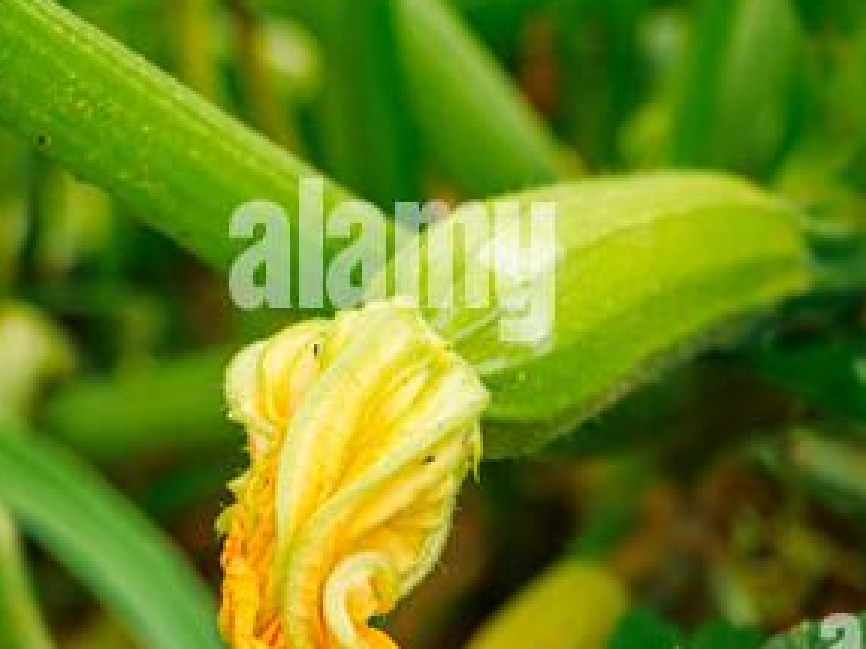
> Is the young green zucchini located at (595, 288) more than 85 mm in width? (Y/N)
N
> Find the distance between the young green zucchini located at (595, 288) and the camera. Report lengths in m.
0.939 m
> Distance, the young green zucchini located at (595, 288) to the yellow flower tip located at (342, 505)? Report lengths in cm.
13.5 cm
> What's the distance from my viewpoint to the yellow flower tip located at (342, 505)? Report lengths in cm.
82.7 cm
